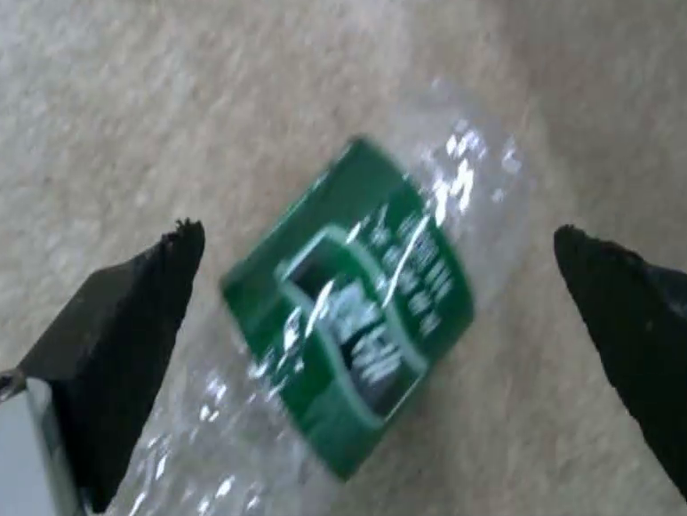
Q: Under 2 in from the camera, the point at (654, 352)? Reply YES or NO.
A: NO
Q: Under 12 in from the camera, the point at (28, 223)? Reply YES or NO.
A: YES
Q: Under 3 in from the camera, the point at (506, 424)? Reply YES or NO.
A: NO
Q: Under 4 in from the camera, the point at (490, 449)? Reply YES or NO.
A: NO
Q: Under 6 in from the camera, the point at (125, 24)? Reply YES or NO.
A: NO
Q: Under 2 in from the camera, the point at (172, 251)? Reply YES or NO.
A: NO
